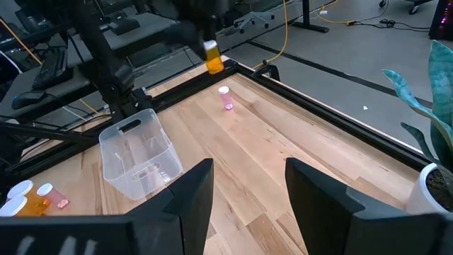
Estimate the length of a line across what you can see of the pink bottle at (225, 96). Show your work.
Physical size ≈ 6.6 cm
Endpoints: (222, 86), (229, 109)
Size in the image = sqrt((229 - 222)^2 + (109 - 86)^2) = 24 px
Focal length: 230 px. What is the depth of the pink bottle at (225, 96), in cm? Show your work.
Depth = focal length * physical size / size in the image = 230 * 6.6 / 24 = 63.2 cm
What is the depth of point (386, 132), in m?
1.552
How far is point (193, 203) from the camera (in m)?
0.069
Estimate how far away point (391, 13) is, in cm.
299.8
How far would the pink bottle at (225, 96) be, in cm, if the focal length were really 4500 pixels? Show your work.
Depth = focal length * physical size / size in the image = 4500 * 6.6 / 24 = 1237.5 cm
